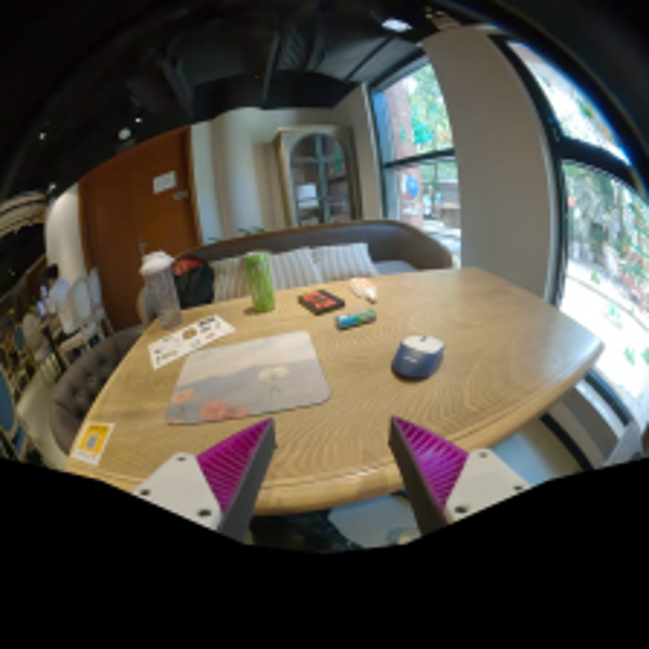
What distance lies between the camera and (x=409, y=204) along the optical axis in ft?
7.034

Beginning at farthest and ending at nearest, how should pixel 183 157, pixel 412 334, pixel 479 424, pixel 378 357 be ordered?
pixel 183 157 > pixel 412 334 > pixel 378 357 > pixel 479 424

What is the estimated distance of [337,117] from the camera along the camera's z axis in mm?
2560

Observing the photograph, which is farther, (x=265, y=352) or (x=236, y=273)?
(x=236, y=273)

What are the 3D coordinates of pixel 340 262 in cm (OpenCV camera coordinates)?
(9.2, -36.6, 147.7)

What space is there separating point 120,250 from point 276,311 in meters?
3.410

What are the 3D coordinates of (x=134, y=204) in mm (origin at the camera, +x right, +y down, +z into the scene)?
(-2541, -1597, 2341)

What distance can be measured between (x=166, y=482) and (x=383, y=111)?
3.054 m

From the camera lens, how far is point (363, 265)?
144.3 centimetres

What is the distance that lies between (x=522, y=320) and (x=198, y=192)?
10.963ft

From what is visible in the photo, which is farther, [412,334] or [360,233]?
[360,233]

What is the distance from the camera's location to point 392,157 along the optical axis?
2.128 meters

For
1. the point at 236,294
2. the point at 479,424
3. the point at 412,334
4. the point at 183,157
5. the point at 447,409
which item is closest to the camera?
the point at 479,424

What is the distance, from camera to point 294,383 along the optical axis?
0.379m

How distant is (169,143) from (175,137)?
0.359 ft

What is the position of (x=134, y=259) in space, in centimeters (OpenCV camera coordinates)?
(-258.3, -87.6, 262.5)

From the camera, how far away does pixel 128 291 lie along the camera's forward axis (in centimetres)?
273.4

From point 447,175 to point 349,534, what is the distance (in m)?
2.295

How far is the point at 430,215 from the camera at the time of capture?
1909 millimetres

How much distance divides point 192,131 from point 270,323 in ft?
10.946

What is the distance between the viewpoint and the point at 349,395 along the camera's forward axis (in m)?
0.345

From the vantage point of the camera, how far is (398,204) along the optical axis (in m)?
2.323

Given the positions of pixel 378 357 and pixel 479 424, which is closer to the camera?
pixel 479 424
